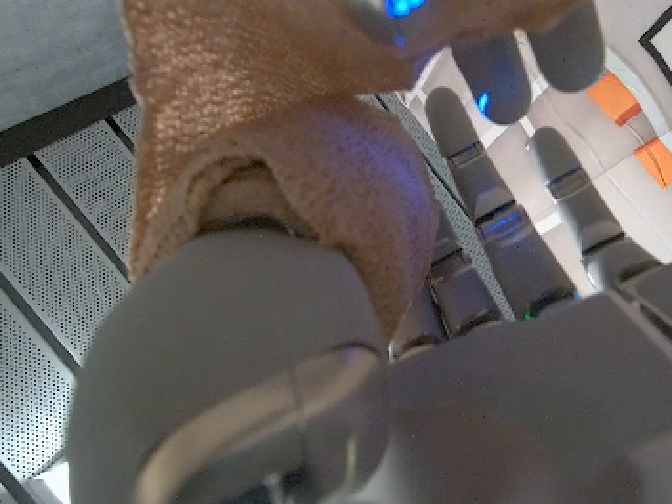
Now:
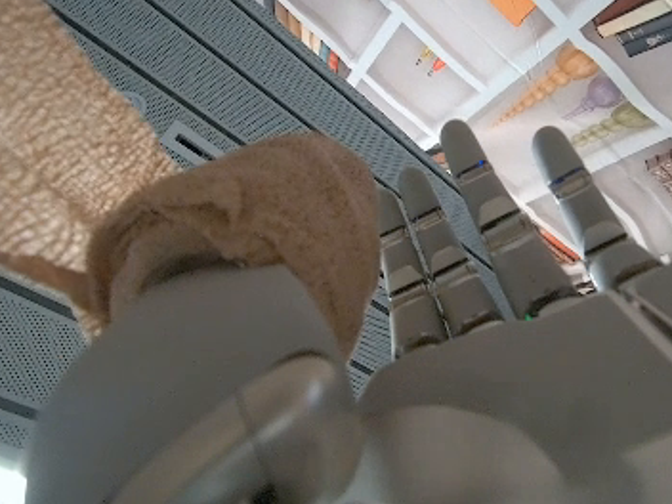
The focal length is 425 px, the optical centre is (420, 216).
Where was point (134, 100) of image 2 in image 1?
hidden
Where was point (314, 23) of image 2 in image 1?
hidden
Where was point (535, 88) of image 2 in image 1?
out of view
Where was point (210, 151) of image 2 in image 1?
hidden
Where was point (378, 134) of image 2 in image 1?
hidden
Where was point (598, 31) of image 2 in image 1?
out of view
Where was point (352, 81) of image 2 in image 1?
hidden
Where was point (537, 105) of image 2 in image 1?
out of view
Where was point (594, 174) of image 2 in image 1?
out of view
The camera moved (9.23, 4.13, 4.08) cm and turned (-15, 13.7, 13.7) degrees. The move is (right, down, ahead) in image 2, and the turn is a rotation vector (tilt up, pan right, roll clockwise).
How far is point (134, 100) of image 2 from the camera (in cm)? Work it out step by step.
Match in image 1: hidden, so can't triangulate
Depth by eye ~ 118.9 cm
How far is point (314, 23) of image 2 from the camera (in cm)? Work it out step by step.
Match in image 1: hidden, so can't triangulate
Depth by eye ~ 70.4 cm
